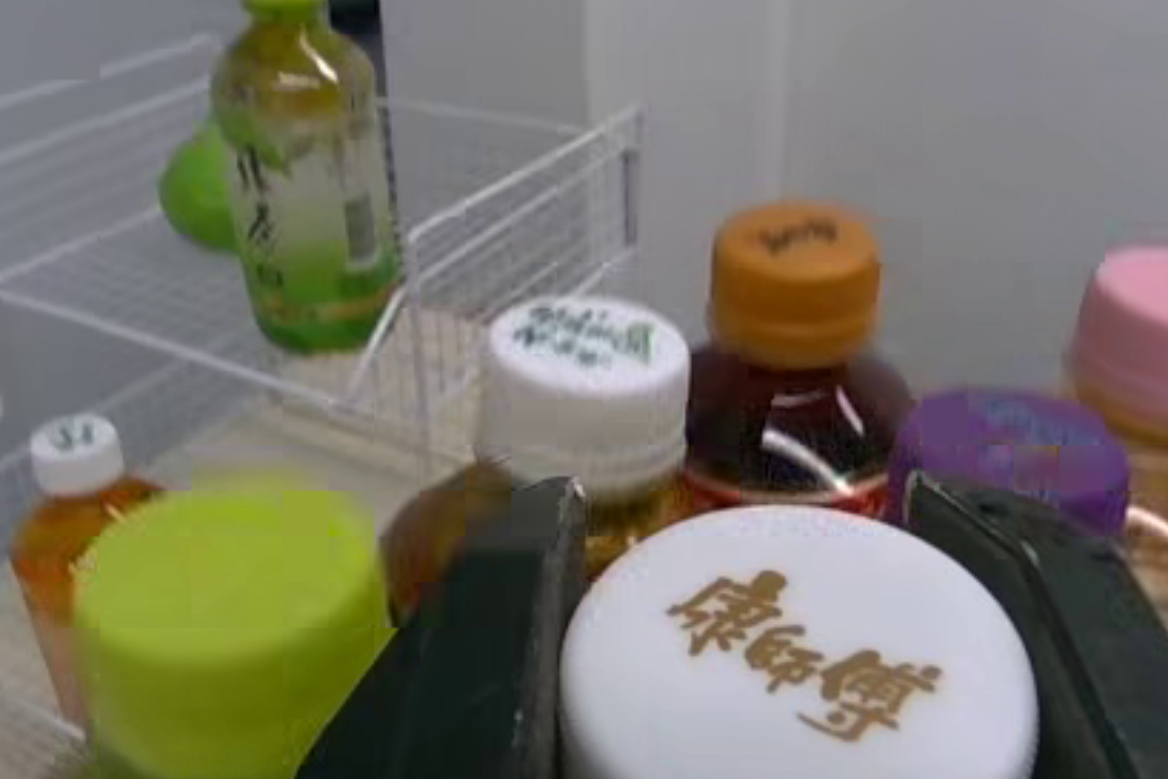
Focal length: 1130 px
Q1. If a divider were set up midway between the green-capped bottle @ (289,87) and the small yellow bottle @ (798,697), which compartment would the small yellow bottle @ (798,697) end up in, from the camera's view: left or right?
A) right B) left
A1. A

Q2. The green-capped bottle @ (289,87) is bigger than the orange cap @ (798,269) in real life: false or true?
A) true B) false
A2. A

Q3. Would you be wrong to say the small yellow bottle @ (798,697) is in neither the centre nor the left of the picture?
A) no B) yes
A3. A

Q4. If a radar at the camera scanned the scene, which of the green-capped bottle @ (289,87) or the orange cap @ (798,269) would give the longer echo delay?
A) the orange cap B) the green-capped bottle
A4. B

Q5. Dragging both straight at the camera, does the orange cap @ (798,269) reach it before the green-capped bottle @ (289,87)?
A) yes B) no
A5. A

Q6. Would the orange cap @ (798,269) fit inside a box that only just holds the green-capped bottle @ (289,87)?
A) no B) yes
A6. B

